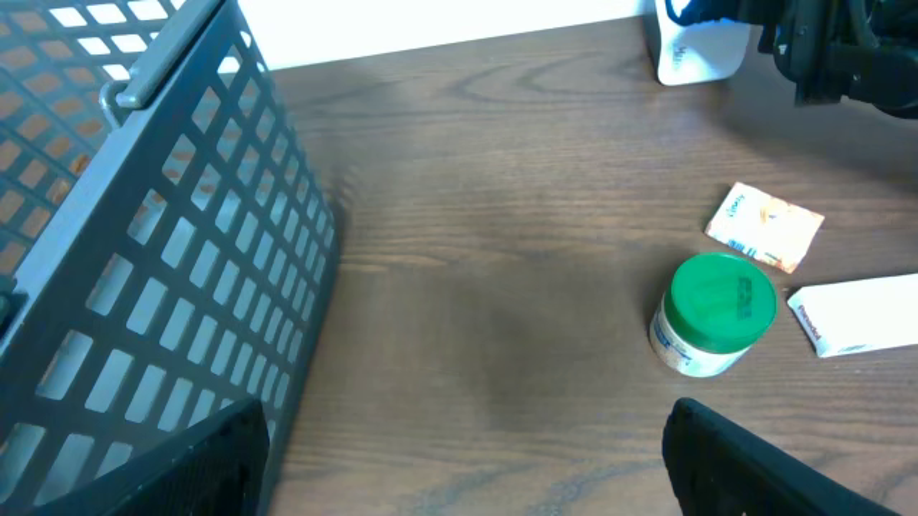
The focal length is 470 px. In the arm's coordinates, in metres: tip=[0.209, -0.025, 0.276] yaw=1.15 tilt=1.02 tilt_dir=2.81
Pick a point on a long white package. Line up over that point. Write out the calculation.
Long white package: pixel (855, 314)
Where the gripper would land: (518, 510)
Error right in the image ≈ 0.260 m
Error up in the image ≈ 0.127 m
Image right, in the arm's axes = (cos(yaw), sin(yaw)) = (cos(1.15), sin(1.15)) = (0.408, 0.913)
Image up, in the arm's axes = (-sin(yaw), cos(yaw)) = (-0.913, 0.408)
Move = error right · image right + error up · image up = 0.260 · (0.408, 0.913) + 0.127 · (-0.913, 0.408) = (-0.010, 0.289) m
Target = tip + move = (0.209, -0.025) + (-0.010, 0.289) = (0.199, 0.264) m
Distance to move = √((-0.010)² + 0.289²) = 0.289 m
Already lined up (within 0.02 m)? 0.289 ≥ 0.02, so no
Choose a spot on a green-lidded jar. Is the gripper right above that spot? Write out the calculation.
Green-lidded jar: pixel (715, 314)
Where the gripper would land: (518, 510)
Error right in the image ≈ 0.138 m
Error up in the image ≈ 0.109 m
Image right, in the arm's axes = (cos(yaw), sin(yaw)) = (cos(1.15), sin(1.15)) = (0.408, 0.913)
Image up, in the arm's axes = (-sin(yaw), cos(yaw)) = (-0.913, 0.408)
Move = error right · image right + error up · image up = 0.138 · (0.408, 0.913) + 0.109 · (-0.913, 0.408) = (-0.043, 0.170) m
Target = tip + move = (0.209, -0.025) + (-0.043, 0.170) = (0.166, 0.145) m
Distance to move = √((-0.043)² + 0.170²) = 0.175 m
Lined up (within 0.02 m)? 0.175 ≥ 0.02, so no
